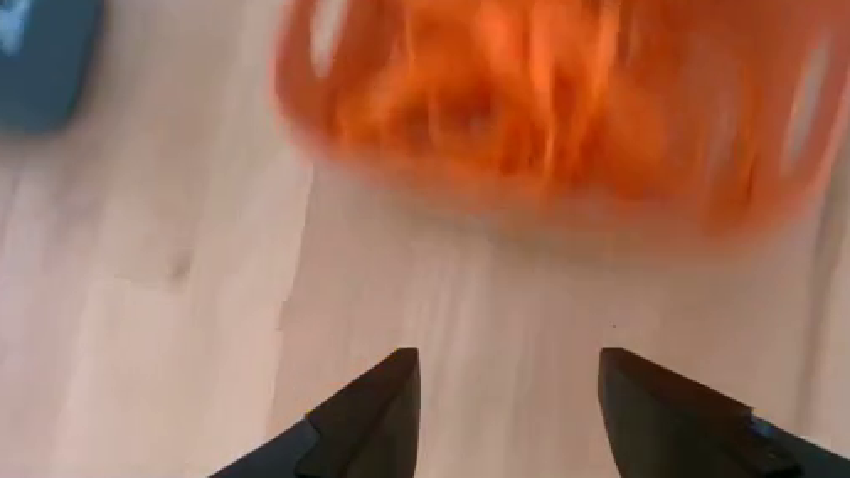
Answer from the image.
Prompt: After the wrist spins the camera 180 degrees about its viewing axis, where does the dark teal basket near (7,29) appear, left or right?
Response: Right

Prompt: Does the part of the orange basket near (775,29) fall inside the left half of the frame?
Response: No

